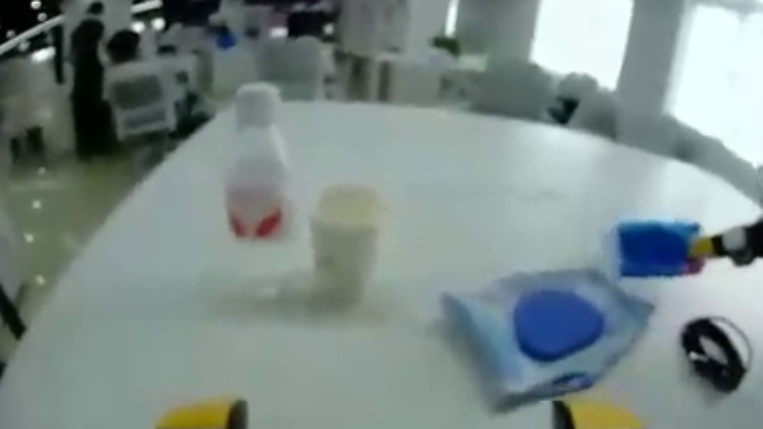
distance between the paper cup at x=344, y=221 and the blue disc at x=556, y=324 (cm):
20.5
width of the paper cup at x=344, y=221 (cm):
5.0
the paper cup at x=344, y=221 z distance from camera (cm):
27.6
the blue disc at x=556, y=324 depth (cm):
29.1
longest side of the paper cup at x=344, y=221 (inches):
3.9
